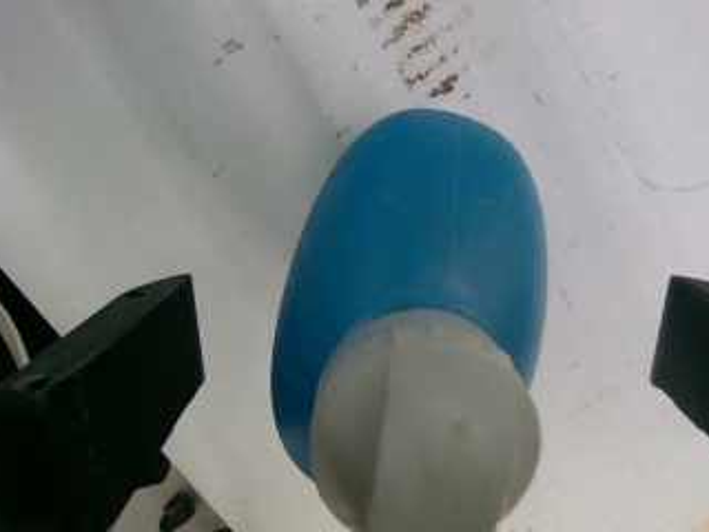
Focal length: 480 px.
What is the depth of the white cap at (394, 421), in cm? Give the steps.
True size ≈ 3.1 cm
Edge pixels: (313, 421), (537, 421)
Size in pixels = 537 - 313 = 224 px
Depth = focal length × true size / size in pixels = 480 × 3.1 / 224 = 6.6 cm
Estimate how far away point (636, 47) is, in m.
0.235
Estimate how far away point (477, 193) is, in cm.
8.8
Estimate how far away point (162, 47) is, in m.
0.225
